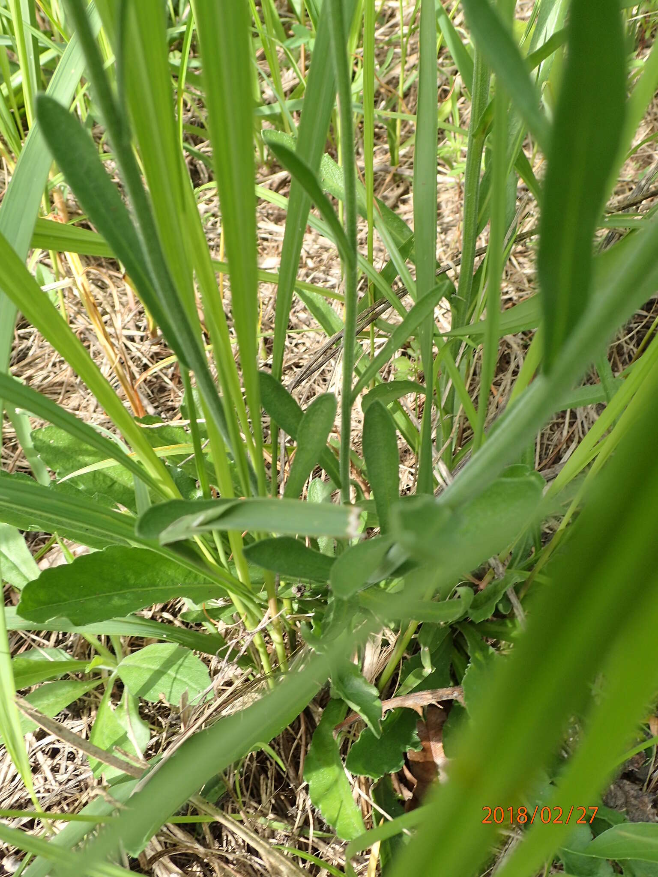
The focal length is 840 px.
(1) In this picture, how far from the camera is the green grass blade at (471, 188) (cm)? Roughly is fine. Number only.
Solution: 26
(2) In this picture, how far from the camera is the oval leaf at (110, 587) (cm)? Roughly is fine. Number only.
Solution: 27
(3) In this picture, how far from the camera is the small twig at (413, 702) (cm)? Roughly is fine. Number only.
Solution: 29
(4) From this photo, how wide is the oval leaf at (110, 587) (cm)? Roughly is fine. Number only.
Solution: 2
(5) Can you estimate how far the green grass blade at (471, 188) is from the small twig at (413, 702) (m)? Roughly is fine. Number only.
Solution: 0.17
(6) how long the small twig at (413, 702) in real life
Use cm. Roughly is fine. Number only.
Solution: 5
